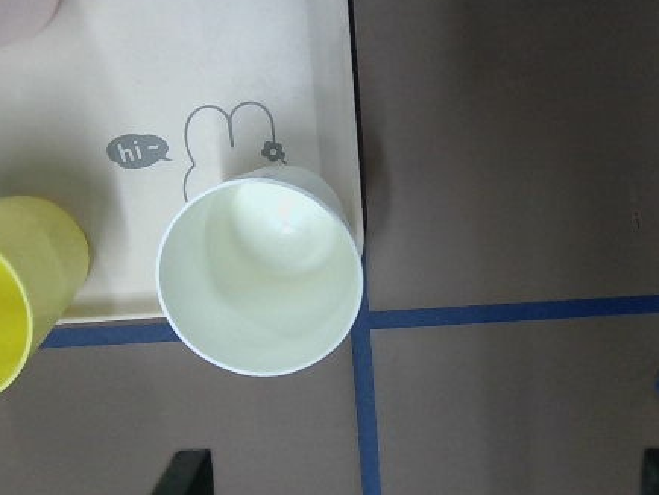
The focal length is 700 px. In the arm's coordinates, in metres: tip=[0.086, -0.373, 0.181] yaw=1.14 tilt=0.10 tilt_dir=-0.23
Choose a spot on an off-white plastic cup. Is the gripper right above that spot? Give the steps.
Off-white plastic cup: pixel (258, 267)
Spot straight below the gripper: (398, 246)
Gap right in the image ≈ -0.069 m
Gap up in the image ≈ -0.008 m
Image right, in the arm's axes = (cos(yaw), sin(yaw)) = (cos(1.14), sin(1.14)) = (0.418, 0.909)
Image up, in the arm's axes = (-sin(yaw), cos(yaw)) = (-0.909, 0.418)
Move = gap right · image right + gap up · image up = -0.069 · (0.418, 0.909) + (-0.008) · (-0.909, 0.418) = (-0.022, -0.066) m
New position = tip + move = (0.086, -0.373) + (-0.022, -0.066) = (0.064, -0.439) m
Length of the move = √((-0.022)² + (-0.066)²) = 0.070 m
Lined up (within 0.02 m)? 0.070 ≥ 0.02, so no
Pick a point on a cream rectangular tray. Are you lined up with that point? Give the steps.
Cream rectangular tray: pixel (190, 59)
Spot straight below the gripper: (398, 246)
Gap right in the image ≈ -0.093 m
Gap up in the image ≈ 0.092 m
Image right, in the arm's axes = (cos(yaw), sin(yaw)) = (cos(1.14), sin(1.14)) = (0.418, 0.909)
Image up, in the arm's axes = (-sin(yaw), cos(yaw)) = (-0.909, 0.418)
Move = gap right · image right + gap up · image up = -0.093 · (0.418, 0.909) + 0.092 · (-0.909, 0.418) = (-0.123, -0.046) m
New position = tip + move = (0.086, -0.373) + (-0.123, -0.046) = (-0.037, -0.419) m
Length of the move = √((-0.123)² + (-0.046)²) = 0.131 m
Lined up (within 0.02 m)? 0.131 ≥ 0.02, so no
